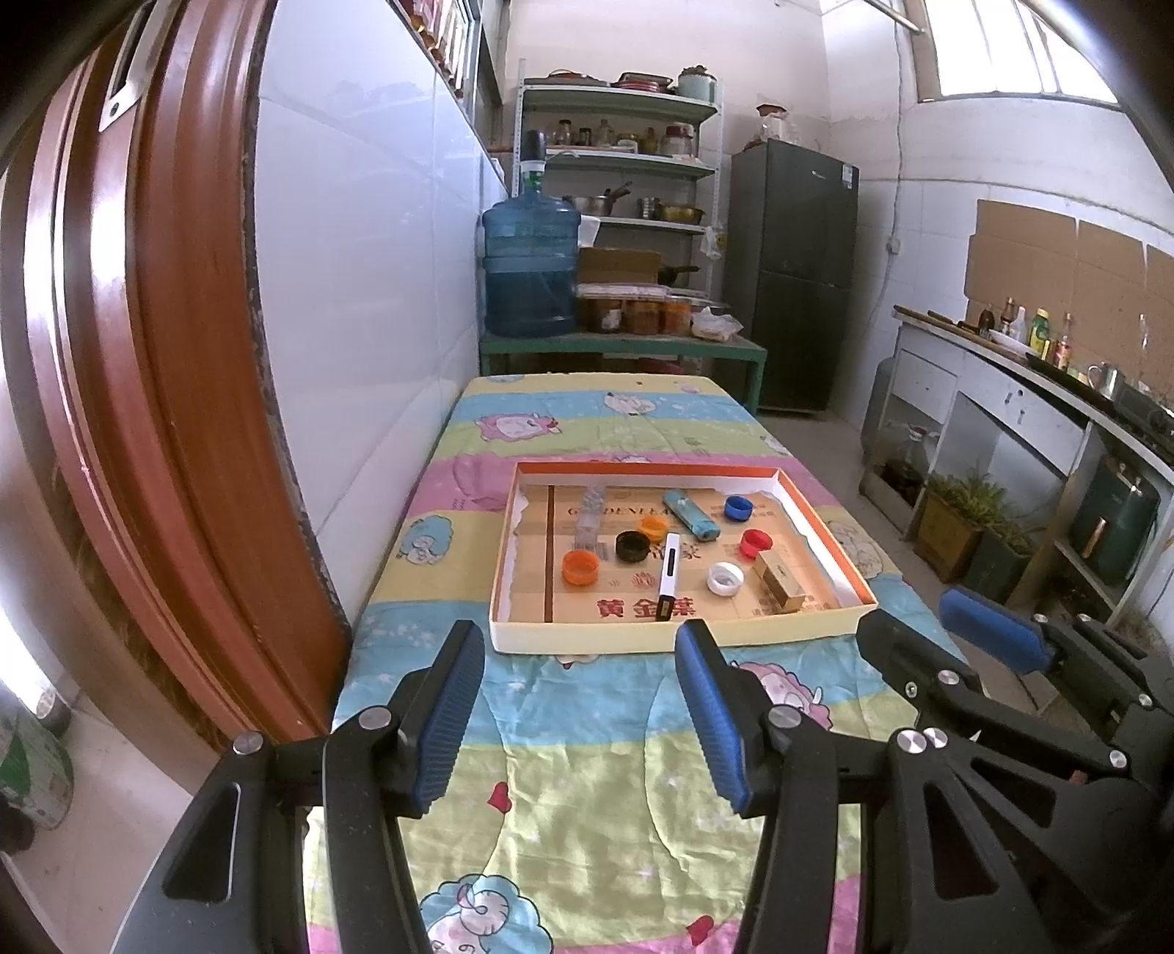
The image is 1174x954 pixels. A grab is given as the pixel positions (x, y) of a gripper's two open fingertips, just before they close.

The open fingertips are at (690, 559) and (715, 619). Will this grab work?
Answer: No

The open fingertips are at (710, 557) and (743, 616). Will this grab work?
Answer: Yes

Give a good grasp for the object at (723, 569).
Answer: [[695, 576], [751, 593]]

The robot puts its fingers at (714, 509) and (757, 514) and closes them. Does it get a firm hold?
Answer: Yes

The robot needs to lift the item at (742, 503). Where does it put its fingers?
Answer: [[714, 507], [759, 520]]

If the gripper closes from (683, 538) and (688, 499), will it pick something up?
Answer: No

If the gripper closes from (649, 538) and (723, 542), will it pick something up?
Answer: No

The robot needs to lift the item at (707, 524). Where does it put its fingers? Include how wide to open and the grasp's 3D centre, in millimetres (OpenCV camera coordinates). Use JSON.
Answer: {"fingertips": [[651, 513], [720, 522]], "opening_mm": 71, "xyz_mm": [104, 6, 448]}

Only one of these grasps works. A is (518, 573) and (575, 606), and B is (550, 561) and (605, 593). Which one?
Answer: B

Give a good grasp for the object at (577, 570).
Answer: [[547, 572], [610, 575]]

